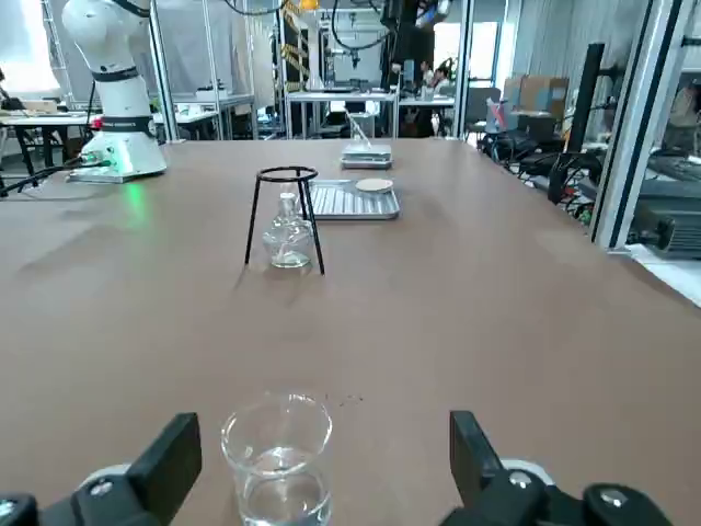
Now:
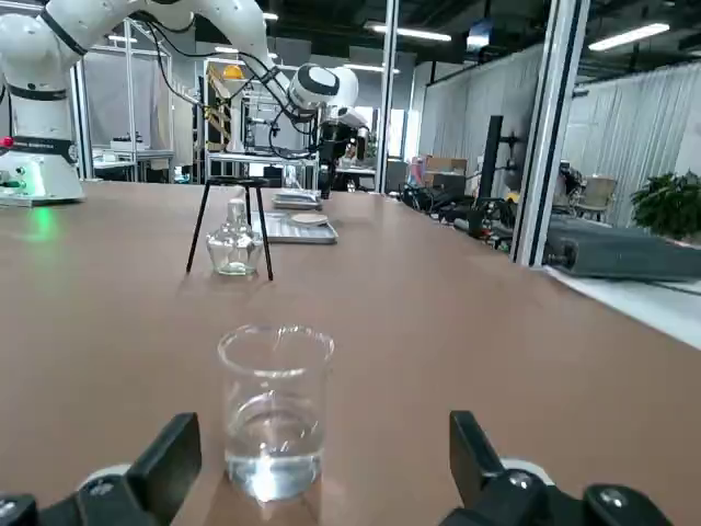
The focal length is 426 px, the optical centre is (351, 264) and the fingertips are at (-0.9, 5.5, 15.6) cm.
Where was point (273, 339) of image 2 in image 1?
[283, 406]
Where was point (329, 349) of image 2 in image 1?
[329, 424]
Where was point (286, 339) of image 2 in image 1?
[294, 407]
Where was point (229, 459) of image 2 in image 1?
[239, 508]
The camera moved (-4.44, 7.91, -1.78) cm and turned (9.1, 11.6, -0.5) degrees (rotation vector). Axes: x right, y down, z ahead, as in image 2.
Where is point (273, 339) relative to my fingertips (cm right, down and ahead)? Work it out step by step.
Same point in image 1: (283, 406)
Lens distortion: small
Corrected for the turn = (283, 406) rotated by (-9.1, -11.6, 0.5) degrees = (180, 496)
Parallax in y = 496 - 339 = 157 px
Pixels from centre = 496 - 264 = 232 px
Depth = (focal length · move down - pixels from centre · move ahead) / parallax = (426 · 7.91 - 232 · (-1.78)) / 157 = (3369.66 - (-412.96)) / 157 = 3782.62 / 157 = 24.1 cm
Right of the camera = (x - centre x) · depth / focal length = (273 - 351) · 24.1 / 426 = -4.4 cm
Down from the camera = (y - centre y) · depth / focal length = (339 - 264) · 24.1 / 426 = 4.2 cm
From the fingertips = (right, down, depth) - fingertips = (-4.4, 4.2, 24.1) - (-0.9, 5.5, 15.6) = (-3.5, -1.3, 8.5) cm
Is that point where the fingertips would close? no
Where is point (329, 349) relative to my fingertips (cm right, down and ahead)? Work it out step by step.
Same point in image 1: (329, 424)
Lens distortion: small
Corrected for the turn = (329, 424) rotated by (-9.1, -11.6, 0.5) degrees = (233, 514)
Parallax in y = 514 - 349 = 165 px
Pixels from centre = 514 - 264 = 250 px
Depth = (focal length · move down - pixels from centre · move ahead) / parallax = (426 · 7.91 - 250 · (-1.78)) / 165 = (3369.66 - (-445)) / 165 = 3814.66 / 165 = 23.1 cm
Right of the camera = (x - centre x) · depth / focal length = (329 - 351) · 23.1 / 426 = -1.2 cm
Down from the camera = (y - centre y) · depth / focal length = (349 - 264) · 23.1 / 426 = 4.6 cm
From the fingertips = (right, down, depth) - fingertips = (-1.2, 4.6, 23.1) - (-0.9, 5.5, 15.6) = (-0.3, -0.9, 7.5) cm
Is that point where the fingertips would close? no
